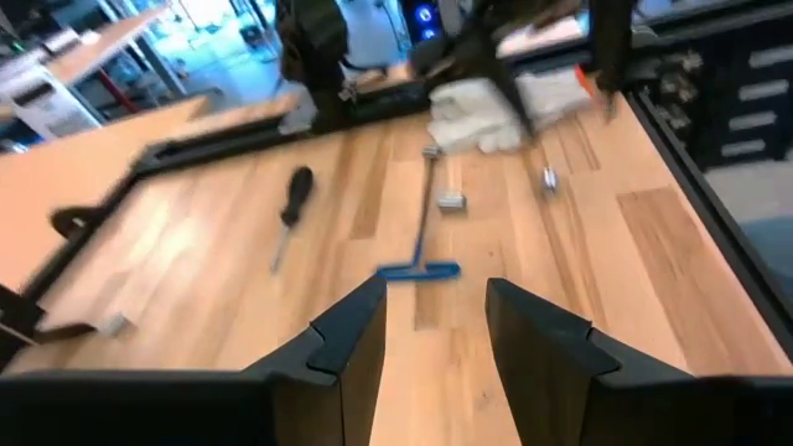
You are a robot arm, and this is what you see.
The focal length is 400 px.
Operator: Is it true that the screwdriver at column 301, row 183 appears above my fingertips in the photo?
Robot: Yes
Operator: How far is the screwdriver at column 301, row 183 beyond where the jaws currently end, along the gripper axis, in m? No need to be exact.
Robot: 0.37 m
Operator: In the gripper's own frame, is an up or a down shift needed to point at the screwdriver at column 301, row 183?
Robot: Down
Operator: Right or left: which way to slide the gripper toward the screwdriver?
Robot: Left
